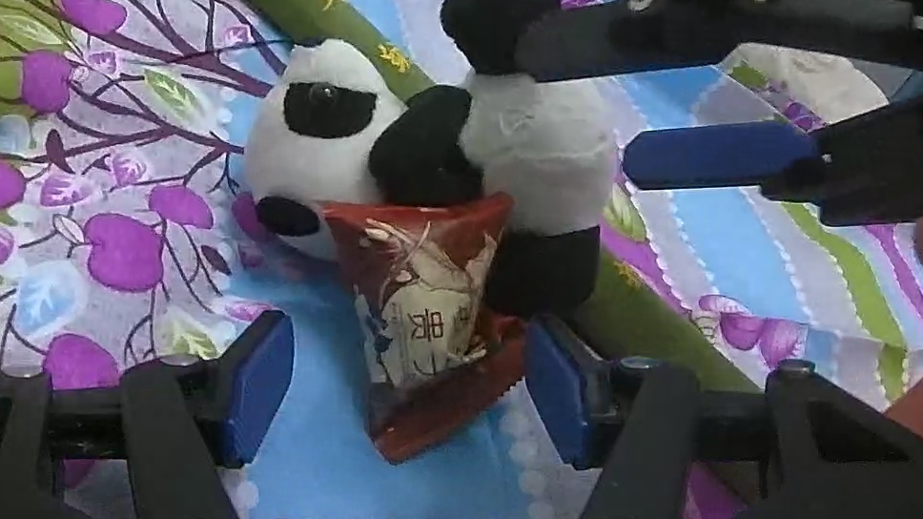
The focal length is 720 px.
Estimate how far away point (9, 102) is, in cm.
17.3
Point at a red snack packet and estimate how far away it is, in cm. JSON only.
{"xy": [441, 357], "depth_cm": 16.5}
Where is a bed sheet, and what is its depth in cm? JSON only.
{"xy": [12, 185], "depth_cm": 15.7}
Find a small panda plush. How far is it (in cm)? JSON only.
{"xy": [325, 112], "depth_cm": 18.9}
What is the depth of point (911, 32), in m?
0.118
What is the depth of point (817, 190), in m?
0.175
